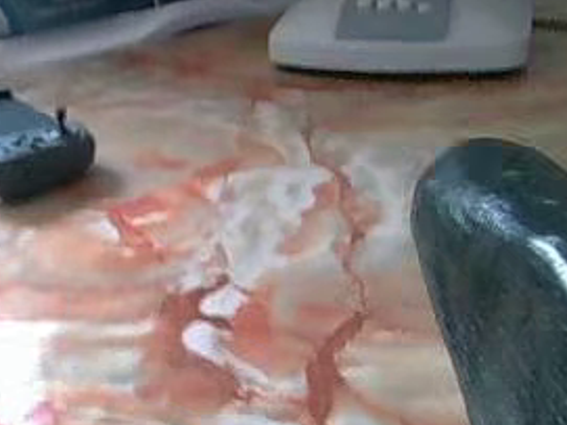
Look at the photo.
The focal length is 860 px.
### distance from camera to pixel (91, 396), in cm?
around 39.0 cm

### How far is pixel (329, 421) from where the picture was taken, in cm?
around 37.7 cm

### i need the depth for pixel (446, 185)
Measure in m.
around 0.107 m

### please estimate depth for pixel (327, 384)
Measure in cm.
around 40.0 cm

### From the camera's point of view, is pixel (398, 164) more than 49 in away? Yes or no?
no

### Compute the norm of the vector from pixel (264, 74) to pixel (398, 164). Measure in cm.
around 24.8 cm

